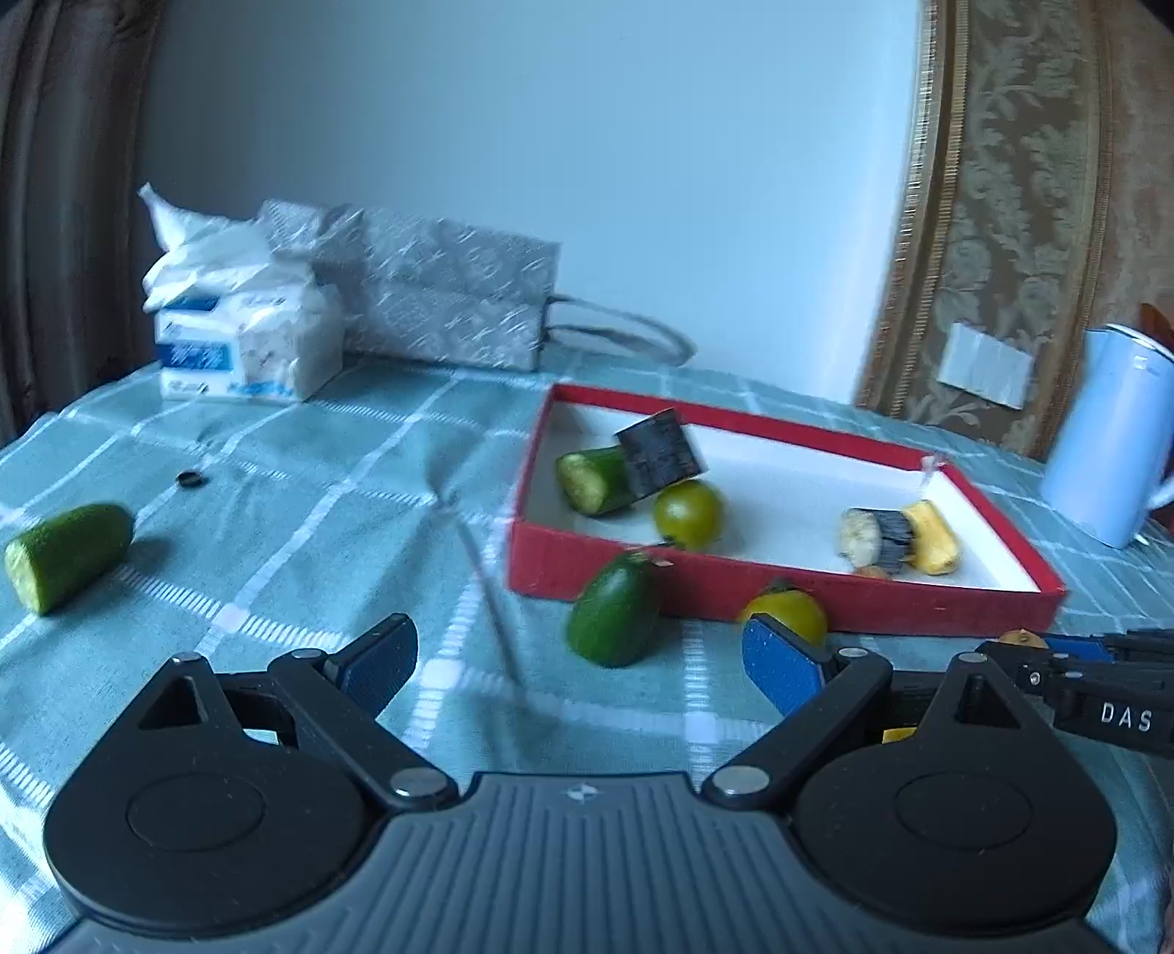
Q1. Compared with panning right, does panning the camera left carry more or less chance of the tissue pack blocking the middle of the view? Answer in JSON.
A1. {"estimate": "more"}

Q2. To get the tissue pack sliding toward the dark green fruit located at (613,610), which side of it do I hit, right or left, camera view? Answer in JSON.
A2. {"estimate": "left"}

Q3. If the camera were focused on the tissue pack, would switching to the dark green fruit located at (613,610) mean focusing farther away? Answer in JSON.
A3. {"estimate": "no"}

